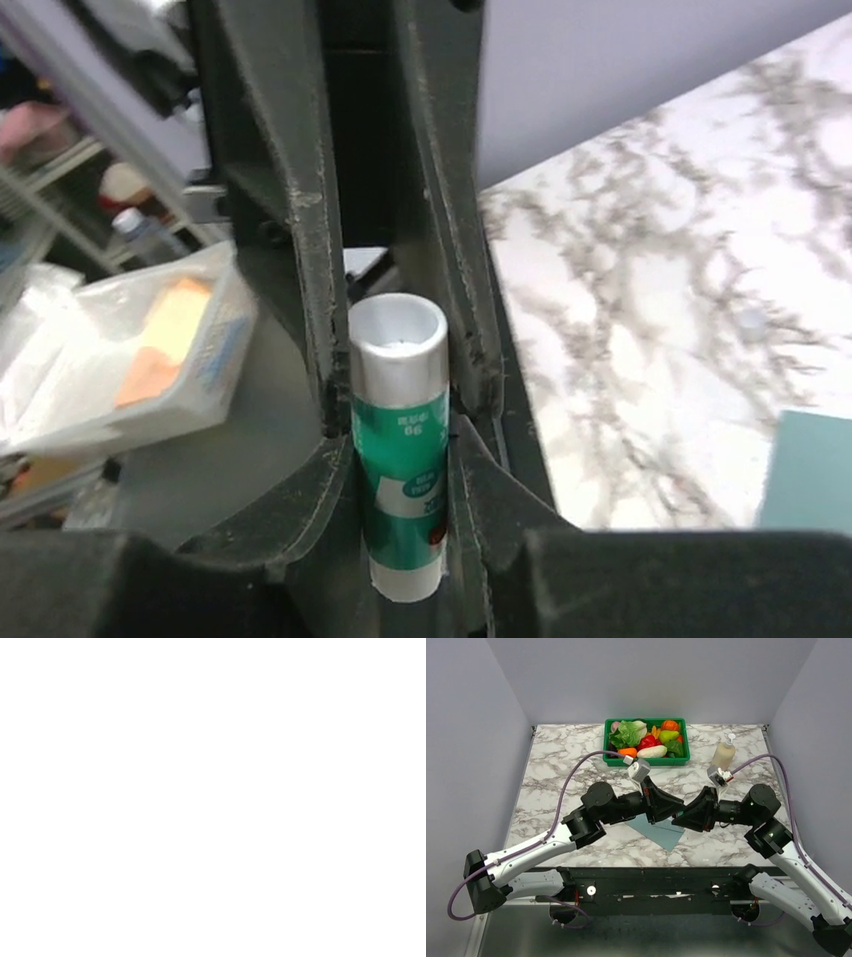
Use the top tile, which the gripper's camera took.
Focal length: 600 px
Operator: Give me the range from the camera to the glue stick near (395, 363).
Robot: Depth: 10 centimetres.
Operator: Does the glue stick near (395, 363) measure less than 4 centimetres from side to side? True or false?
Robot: True.
